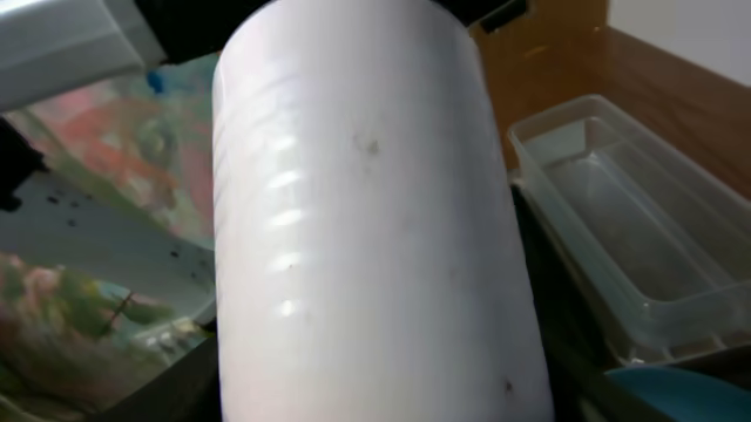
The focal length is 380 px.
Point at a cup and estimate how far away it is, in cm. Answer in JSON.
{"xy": [365, 236], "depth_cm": 6.6}
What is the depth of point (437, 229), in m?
0.068
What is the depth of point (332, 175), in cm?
6.9
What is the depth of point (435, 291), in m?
0.065
